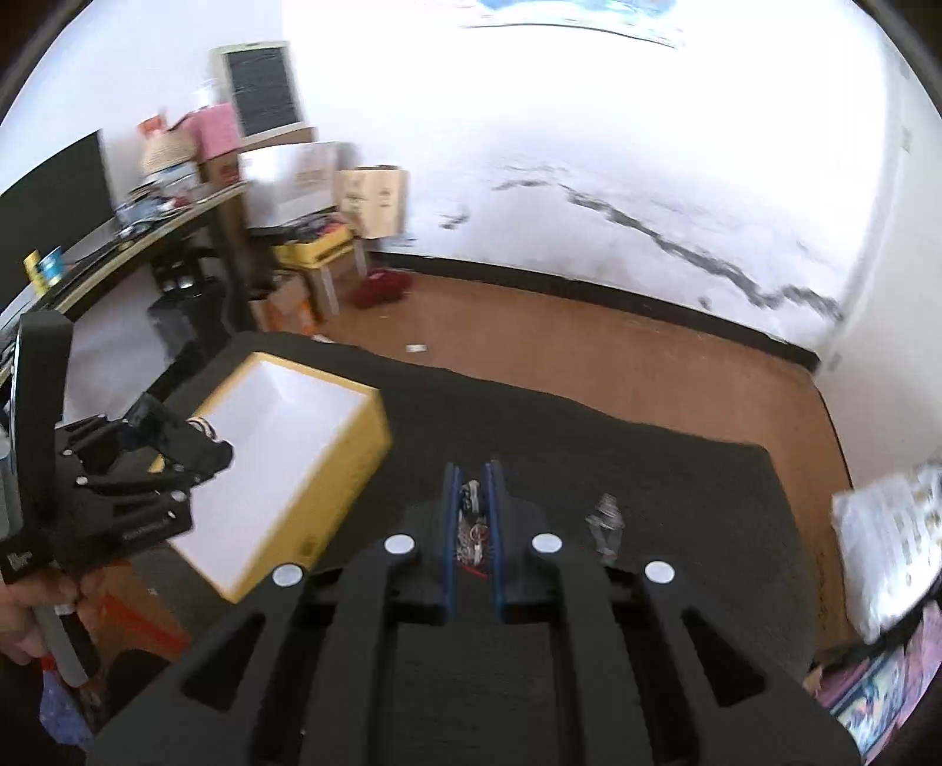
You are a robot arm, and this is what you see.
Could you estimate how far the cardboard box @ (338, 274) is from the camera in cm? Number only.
147.9

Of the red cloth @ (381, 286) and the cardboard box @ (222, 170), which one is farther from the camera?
red cloth

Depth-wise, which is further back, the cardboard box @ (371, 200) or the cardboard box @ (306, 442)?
cardboard box @ (371, 200)

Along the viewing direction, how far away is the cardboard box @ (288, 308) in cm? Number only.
126.9

